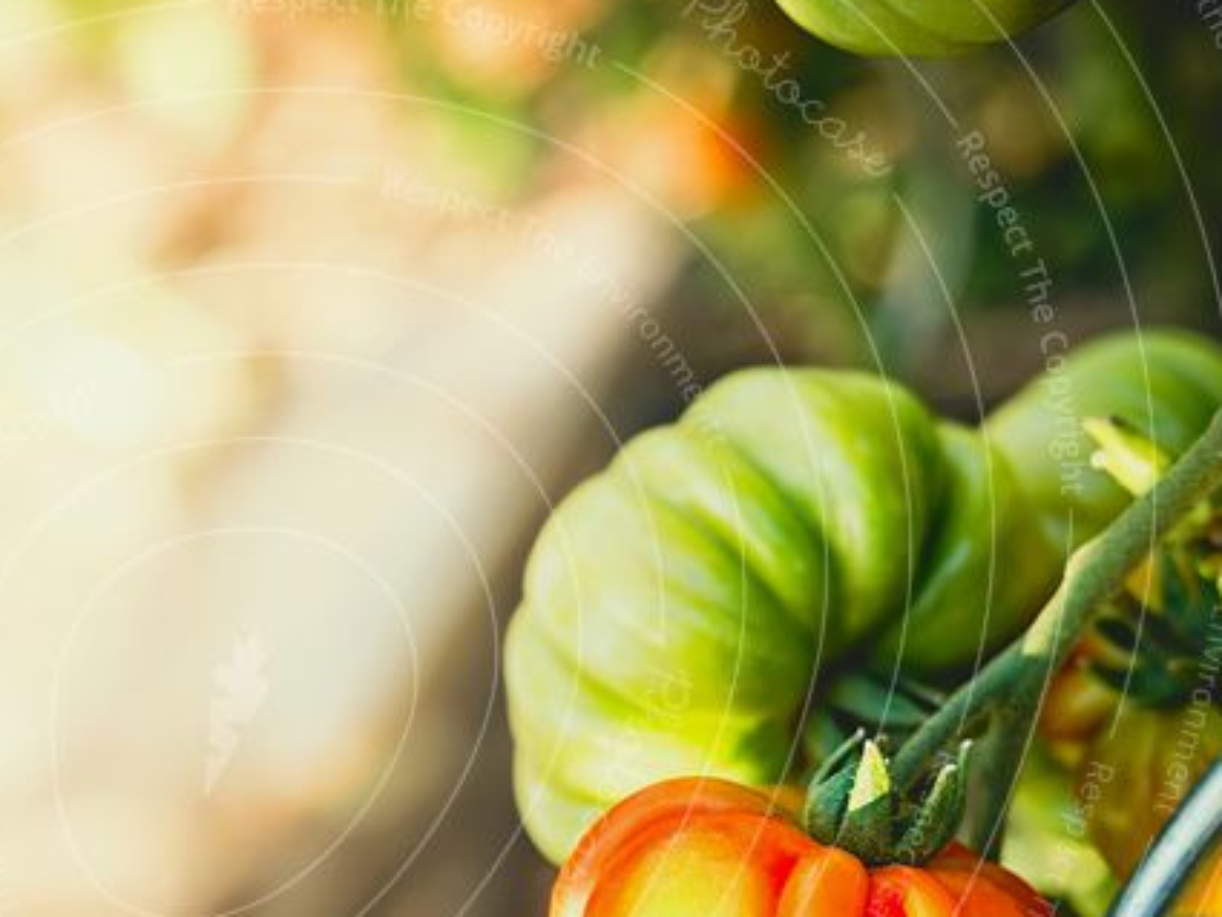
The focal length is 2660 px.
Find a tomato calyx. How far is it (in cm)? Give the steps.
Position in the image: (884, 806)
Opposite edges: (803, 803), (961, 809)
Size in the image = √((961 - 803)² + (809 - 803)²) = 158 px
Real size ≈ 2.4 cm
Depth = focal length · real size / size in the image = 2660 · 2.4 / 158 = 40.4 cm
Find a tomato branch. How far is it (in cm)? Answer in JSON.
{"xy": [1096, 584], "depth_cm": 41.7}
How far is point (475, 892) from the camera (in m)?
0.447
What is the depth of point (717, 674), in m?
0.419
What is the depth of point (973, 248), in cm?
43.2
